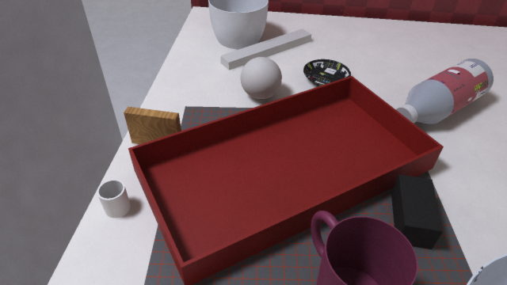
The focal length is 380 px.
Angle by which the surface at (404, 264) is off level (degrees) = 89
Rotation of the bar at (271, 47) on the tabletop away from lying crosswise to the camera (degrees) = 35
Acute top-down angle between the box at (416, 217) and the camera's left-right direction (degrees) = 79
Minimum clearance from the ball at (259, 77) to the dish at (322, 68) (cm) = 5.5
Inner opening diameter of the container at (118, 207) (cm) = 2.7
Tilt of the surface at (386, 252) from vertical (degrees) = 2
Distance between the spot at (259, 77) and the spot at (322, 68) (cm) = 16.7
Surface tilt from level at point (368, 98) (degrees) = 90
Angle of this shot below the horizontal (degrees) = 43
